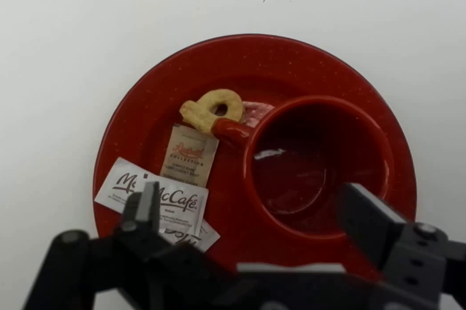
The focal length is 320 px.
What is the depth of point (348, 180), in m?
0.24
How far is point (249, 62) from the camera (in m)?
0.27
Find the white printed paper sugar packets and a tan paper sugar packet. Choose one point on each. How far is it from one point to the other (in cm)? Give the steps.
White printed paper sugar packets: at (179, 206), depth ≈ 26.8 cm
Tan paper sugar packet: at (190, 154), depth ≈ 28.0 cm
Offset across the image ≈ 4.4 cm
Depth offset = 28.0 - 26.8 = 1.2 cm
Distance = √(offset across the image² + depth offset²) = √(4.4² + 1.2²) = 4.6 cm
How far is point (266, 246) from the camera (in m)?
0.28
